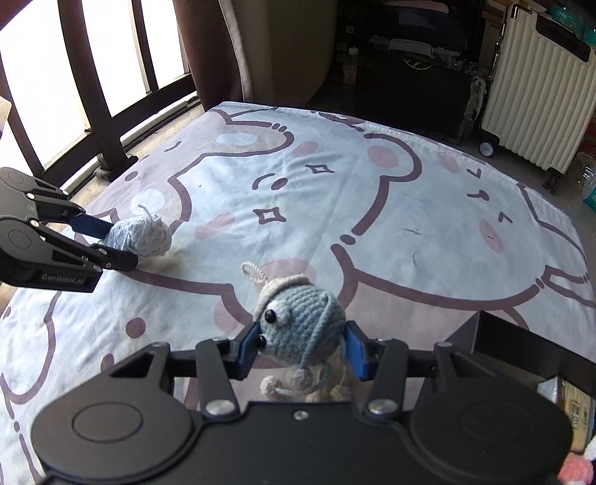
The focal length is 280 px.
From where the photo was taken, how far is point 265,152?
357 mm

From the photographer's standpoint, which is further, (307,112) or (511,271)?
(307,112)

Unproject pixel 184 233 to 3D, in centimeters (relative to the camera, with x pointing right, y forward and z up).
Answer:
(-12.0, 26.2, 2.6)

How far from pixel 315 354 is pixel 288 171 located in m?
0.255

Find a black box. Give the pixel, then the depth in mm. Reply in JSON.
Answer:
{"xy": [522, 347], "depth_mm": 135}

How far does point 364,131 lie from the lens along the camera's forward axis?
38.0 cm

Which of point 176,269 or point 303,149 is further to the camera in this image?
point 303,149

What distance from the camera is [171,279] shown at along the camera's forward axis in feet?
0.757

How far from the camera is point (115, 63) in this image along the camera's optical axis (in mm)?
350

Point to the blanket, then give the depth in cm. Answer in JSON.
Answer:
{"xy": [373, 224], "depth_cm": 27.1}

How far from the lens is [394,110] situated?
714 mm

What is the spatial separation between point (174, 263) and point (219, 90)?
1.407 feet

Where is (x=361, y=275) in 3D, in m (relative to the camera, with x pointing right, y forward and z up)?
(0.050, 0.233, -0.014)

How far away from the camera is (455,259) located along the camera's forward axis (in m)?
0.244

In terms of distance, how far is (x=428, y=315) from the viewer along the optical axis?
0.685 feet

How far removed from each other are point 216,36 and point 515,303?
0.603m

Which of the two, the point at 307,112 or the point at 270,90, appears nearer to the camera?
the point at 307,112

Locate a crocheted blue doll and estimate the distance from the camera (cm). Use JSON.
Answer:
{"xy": [298, 325], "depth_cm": 12.1}

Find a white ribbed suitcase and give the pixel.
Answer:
(540, 93)

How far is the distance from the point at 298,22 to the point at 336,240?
0.623m

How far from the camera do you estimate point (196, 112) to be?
2.025ft
